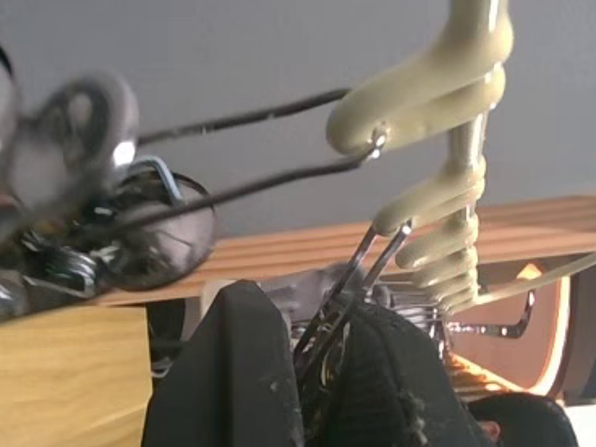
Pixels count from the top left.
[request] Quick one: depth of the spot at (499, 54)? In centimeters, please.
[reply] Looks like 12.1 centimetres.
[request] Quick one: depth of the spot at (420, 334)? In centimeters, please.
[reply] Looks like 8.7 centimetres.
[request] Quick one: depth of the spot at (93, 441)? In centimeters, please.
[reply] Looks like 47.7 centimetres.
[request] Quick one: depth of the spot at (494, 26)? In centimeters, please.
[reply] Looks like 11.9 centimetres.
